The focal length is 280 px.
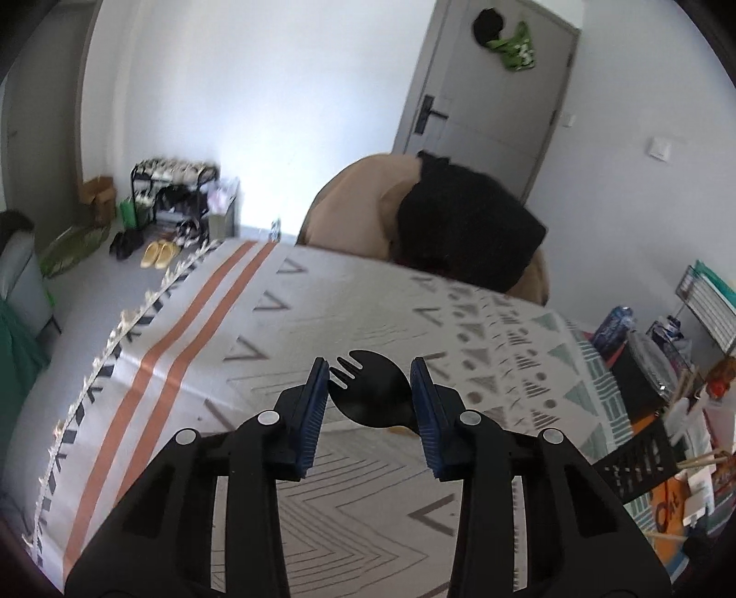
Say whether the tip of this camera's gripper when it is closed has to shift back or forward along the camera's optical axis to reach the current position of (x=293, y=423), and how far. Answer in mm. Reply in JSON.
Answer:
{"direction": "back", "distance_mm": 50}

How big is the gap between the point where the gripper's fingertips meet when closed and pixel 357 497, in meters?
0.13

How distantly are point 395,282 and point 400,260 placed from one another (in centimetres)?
10.0

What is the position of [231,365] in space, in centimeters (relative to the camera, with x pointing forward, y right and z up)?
(24.0, -12.8, -6.7)

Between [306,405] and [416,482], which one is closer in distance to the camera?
[306,405]

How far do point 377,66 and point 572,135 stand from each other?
110.3cm

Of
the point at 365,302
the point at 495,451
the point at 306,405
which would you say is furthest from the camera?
the point at 365,302

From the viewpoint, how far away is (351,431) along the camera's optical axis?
22.4cm

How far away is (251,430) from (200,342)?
0.22 m

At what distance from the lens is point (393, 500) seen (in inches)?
7.19

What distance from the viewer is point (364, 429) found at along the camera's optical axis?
22.8 centimetres

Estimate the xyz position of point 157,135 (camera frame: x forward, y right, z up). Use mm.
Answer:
(1276, -1415, 1069)

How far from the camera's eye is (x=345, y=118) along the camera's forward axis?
131.1cm

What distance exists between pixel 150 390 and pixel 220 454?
202 mm

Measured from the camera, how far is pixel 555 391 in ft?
1.02

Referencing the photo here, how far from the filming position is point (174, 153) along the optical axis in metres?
1.38

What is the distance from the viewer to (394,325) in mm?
342

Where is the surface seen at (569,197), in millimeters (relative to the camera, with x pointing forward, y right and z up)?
(1098, 1018, 489)

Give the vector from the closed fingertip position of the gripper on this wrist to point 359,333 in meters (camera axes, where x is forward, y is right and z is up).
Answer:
(0.189, -0.010, -0.009)

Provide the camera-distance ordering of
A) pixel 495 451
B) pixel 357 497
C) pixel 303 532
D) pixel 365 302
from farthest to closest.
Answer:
1. pixel 365 302
2. pixel 357 497
3. pixel 303 532
4. pixel 495 451

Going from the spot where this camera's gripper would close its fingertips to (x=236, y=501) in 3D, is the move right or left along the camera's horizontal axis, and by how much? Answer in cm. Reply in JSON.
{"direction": "left", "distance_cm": 2.9}

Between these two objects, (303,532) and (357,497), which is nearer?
(303,532)

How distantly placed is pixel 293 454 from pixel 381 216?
464mm

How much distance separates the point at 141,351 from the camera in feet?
0.68

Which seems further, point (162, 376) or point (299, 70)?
point (299, 70)

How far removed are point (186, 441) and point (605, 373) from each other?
0.54 m

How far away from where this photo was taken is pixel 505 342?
372 mm
